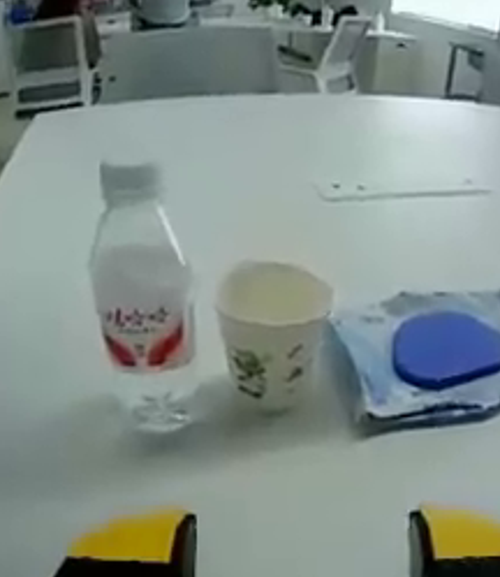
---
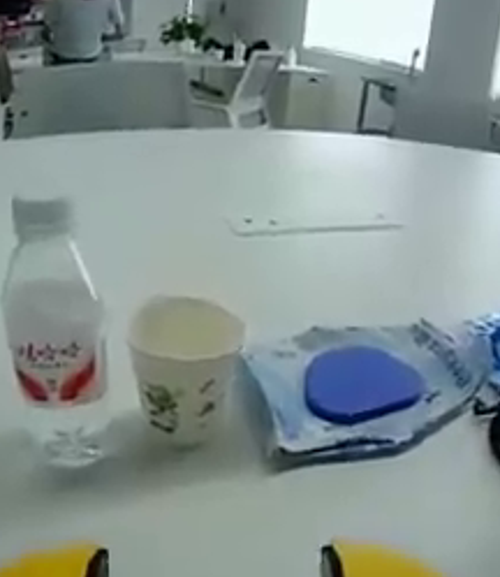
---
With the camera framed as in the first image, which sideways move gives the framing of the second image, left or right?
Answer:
Right
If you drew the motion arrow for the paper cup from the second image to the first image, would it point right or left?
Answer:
Right
